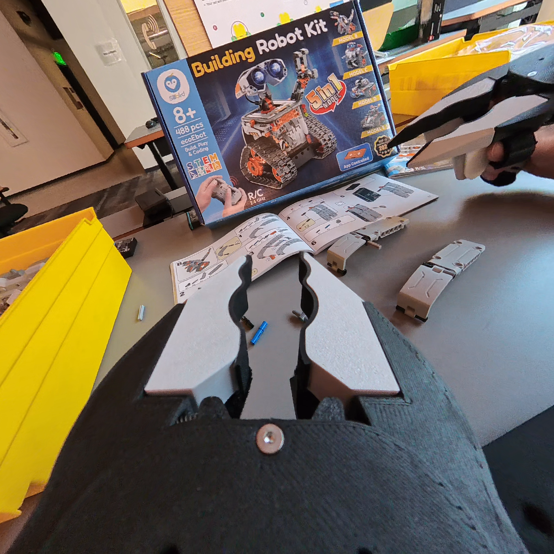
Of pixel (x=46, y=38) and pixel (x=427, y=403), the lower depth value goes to pixel (x=427, y=403).
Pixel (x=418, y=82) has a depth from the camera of 50.9 centimeters.
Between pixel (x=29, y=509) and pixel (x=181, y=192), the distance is 56.8 centimeters.
